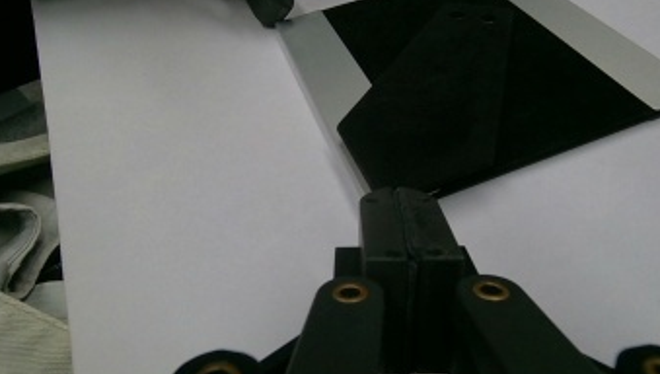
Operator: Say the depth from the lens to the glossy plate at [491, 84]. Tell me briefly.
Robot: 19.4 cm, roughly.
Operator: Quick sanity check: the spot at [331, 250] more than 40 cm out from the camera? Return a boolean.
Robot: False
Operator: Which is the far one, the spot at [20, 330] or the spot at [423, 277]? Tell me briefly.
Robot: The spot at [20, 330], by depth.
